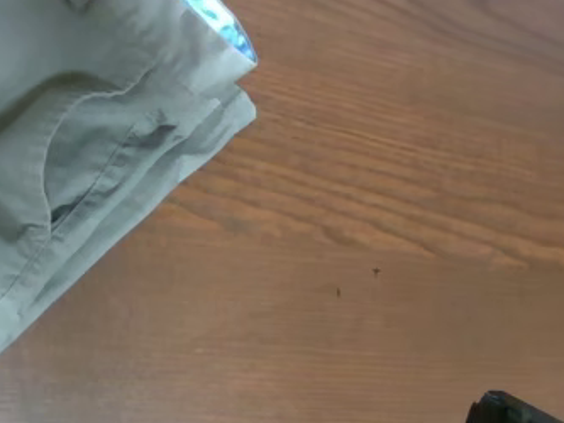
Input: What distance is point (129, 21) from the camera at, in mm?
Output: approx. 319 millimetres
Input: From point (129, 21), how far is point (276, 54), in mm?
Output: approx. 140 millimetres
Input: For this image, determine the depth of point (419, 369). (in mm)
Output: approx. 440 millimetres
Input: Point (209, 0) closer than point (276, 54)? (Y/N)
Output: Y
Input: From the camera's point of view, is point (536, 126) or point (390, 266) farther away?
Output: point (536, 126)
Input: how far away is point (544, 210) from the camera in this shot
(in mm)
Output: approx. 531 millimetres
